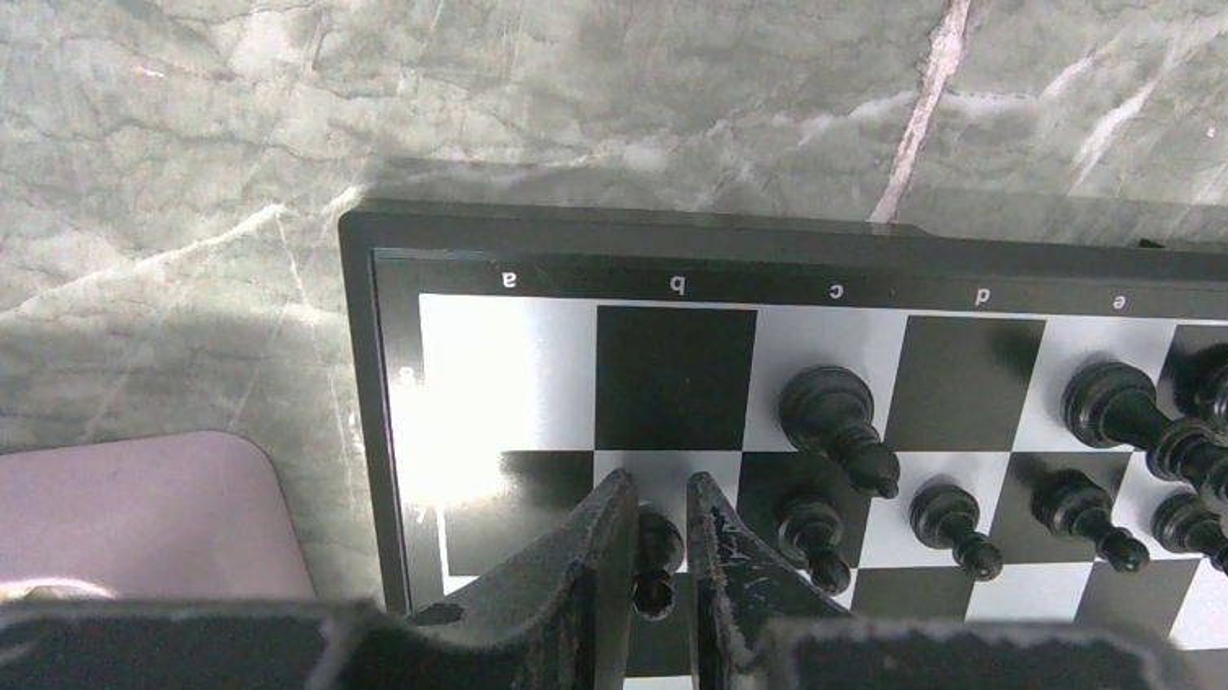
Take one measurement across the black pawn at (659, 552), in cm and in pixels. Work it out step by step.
Actual size ≈ 2.3 cm
Endpoints: (654, 621), (663, 515)
Apparent size = sqrt((663 - 654)^2 + (621 - 515)^2) = 106 px
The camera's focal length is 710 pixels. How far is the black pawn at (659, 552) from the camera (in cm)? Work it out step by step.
Depth = focal length * actual size / apparent size = 710 * 2.3 / 106 = 15.4 cm
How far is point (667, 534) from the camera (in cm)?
15.6
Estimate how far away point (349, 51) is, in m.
0.128
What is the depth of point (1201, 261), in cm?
15.0
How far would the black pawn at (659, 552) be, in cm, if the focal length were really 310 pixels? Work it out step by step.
Depth = focal length * actual size / apparent size = 310 * 2.3 / 106 = 6.7 cm
